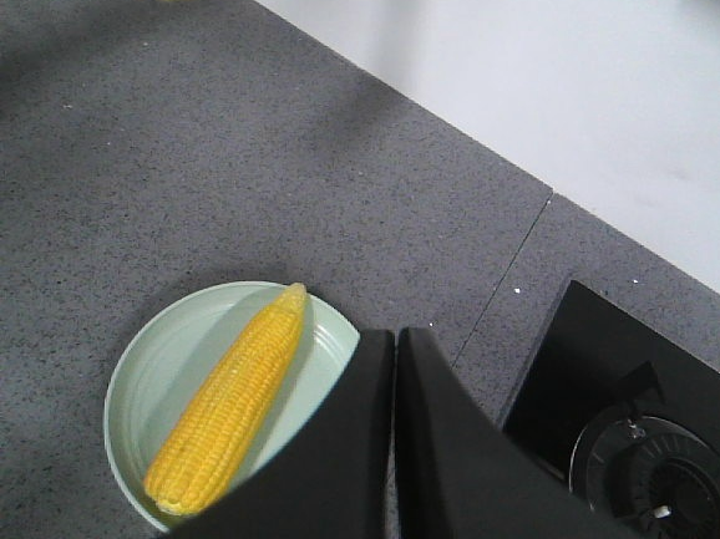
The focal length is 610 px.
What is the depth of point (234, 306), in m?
0.50
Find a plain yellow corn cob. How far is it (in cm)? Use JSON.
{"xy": [194, 464], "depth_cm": 39.8}
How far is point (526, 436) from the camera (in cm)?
51.3
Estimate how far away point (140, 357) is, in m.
0.45
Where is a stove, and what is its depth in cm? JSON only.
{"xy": [665, 446], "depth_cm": 50.4}
